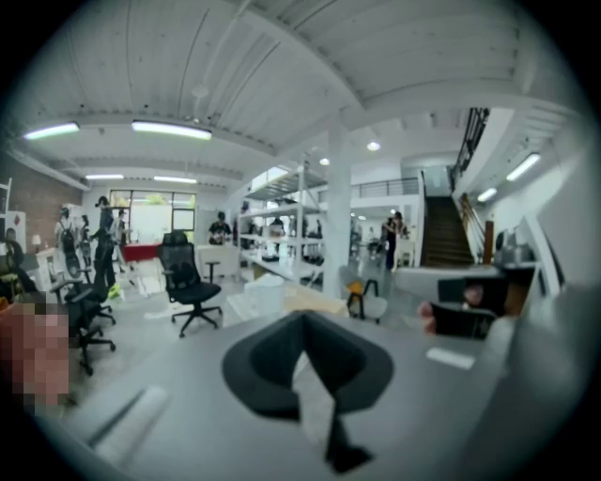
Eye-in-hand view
**How far off is the kettle near (268, 292) from whoever took this picture?**
0.58 m

**How far off is point (275, 236) from whoever took this picture?**
2.65 m

**How far off is point (387, 190) from whoever took this picture?**
6.39 m

